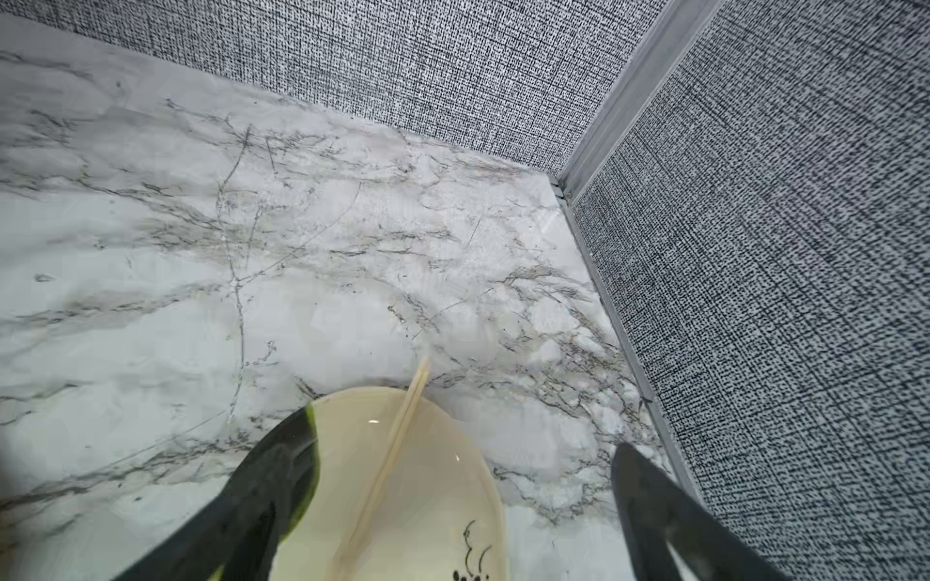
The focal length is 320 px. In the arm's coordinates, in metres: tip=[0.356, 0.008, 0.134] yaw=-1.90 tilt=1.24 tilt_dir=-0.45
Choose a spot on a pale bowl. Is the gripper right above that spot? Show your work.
Pale bowl: pixel (443, 482)
Spot straight below the gripper: (384, 533)
Error right in the image ~ 0.032 m
Error up in the image ~ 0.025 m
Image right, in the arm's axes = (cos(yaw), sin(yaw)) = (cos(-1.90), sin(-1.90)) = (-0.323, -0.946)
Image up, in the arm's axes = (-sin(yaw), cos(yaw)) = (0.946, -0.323)
Move = error right * image right + error up * image up = 0.032 * (-0.323, -0.946) + 0.025 * (0.946, -0.323) = (0.013, -0.038) m
New position = tip + move = (0.356, 0.008) + (0.013, -0.038) = (0.369, -0.030) m
Length of the move = sqrt(0.013**2 + (-0.038)**2) = 0.040 m
Lined up (within 0.02 m)? 0.040 >= 0.02, so no
